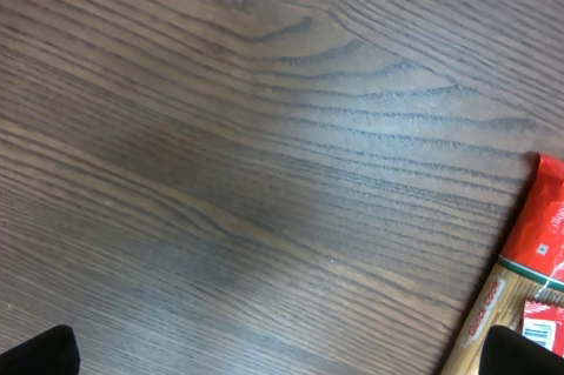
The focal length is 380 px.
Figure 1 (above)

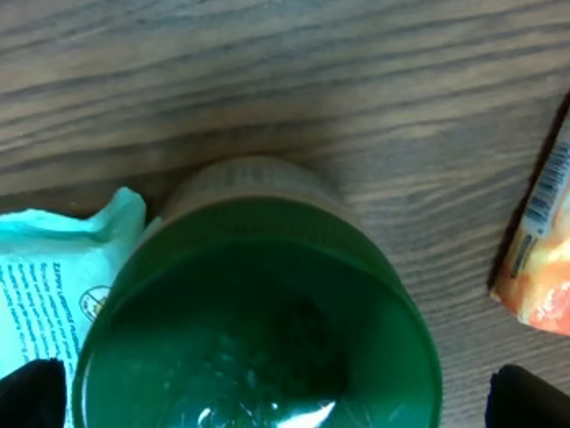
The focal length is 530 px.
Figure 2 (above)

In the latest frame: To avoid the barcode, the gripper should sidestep left.
